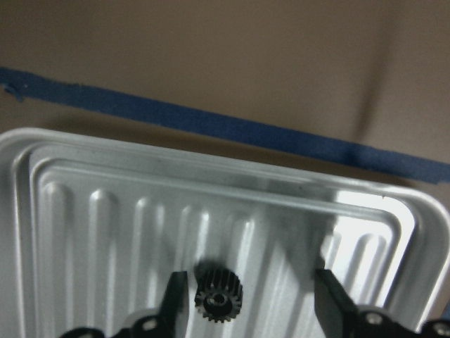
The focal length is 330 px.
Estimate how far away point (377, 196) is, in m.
0.143
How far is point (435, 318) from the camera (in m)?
0.165
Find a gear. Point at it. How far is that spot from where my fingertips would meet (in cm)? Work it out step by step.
Where the fingertips would meet: pixel (250, 286), depth ~ 16.0 cm
Gear: pixel (219, 290), depth ~ 14.7 cm
Ahead = object depth - fingertip depth = 14.7 - 16.0 = -1.3 cm
Right of the fingertips ~ -1.5 cm
Down from the fingertips ~ -0.3 cm
Total distance = sqrt(ahead**2 + right**2 + down**2) = sqrt((-1.3)**2 + (-1.5)**2 + (-0.3)**2) = 2.0 cm
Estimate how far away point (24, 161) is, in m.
0.140
